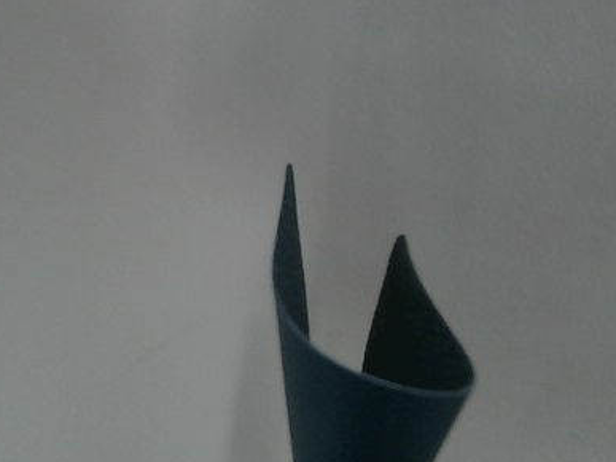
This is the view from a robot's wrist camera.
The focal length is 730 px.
Depth comparison between the spot at pixel (132, 255) and the spot at pixel (374, 440): which is farther?

spot at pixel (132, 255)

What's the depth of the table at (116, 309) in this frame, in inches? A rough figure will do.

14

Where along the depth axis is the spot at pixel (191, 219), counting from the camera, in inches? A rough figure will do.

13

How far away does the spot at pixel (282, 110) sit from the point where this was shot, in inches? A rough figure will do.

13

Compute the depth of the spot at pixel (177, 31) in camera coordinates. Report lengths in inches. A rough figure will do.

13

what is distance of the spot at pixel (172, 234) to the camera
Report lengths in inches. A rough figure will do.

13

How far is the spot at pixel (185, 215) from me, looking through this camera, in inches? A rough figure will do.

13

Between the spot at pixel (282, 110) and the table at (116, 309), how far is it, in inches? A rough figure will do.

5

